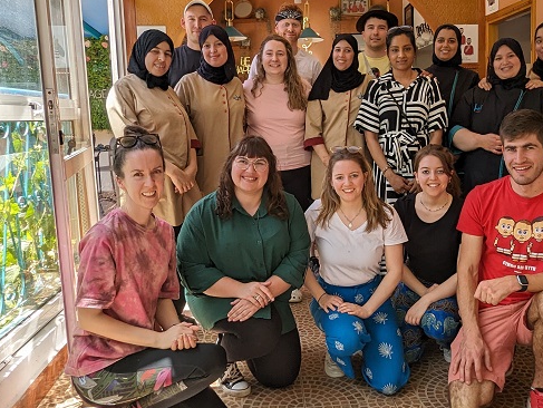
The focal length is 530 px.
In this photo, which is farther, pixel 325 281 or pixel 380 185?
pixel 380 185

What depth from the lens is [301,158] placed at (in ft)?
9.90

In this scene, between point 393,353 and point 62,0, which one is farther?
point 62,0

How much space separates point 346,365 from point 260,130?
1390 mm

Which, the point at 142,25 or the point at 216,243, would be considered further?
the point at 142,25

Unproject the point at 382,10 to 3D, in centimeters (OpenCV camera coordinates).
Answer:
(72, -124, 329)

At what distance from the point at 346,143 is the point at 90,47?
14.9ft

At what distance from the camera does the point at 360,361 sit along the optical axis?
2.43 meters

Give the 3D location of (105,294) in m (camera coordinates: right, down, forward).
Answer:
(-0.52, 0.29, 1.77)

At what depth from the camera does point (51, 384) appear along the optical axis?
2485 mm

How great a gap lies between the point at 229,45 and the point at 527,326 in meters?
2.05

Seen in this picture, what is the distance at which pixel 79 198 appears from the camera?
3161mm

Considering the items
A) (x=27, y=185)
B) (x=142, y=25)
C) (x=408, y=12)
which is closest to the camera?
(x=27, y=185)

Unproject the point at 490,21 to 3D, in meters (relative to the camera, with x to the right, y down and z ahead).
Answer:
(1.90, -1.59, 4.39)

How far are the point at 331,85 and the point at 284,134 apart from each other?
1.24 feet

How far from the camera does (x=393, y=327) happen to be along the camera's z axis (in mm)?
2212

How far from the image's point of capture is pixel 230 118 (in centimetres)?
293

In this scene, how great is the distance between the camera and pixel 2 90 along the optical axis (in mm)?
2339

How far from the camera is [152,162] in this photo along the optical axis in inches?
71.2

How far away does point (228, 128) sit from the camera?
2.94m

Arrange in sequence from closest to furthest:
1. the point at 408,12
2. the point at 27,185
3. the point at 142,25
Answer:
the point at 27,185, the point at 142,25, the point at 408,12

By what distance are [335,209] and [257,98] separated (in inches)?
40.2

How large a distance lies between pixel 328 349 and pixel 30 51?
6.71 feet
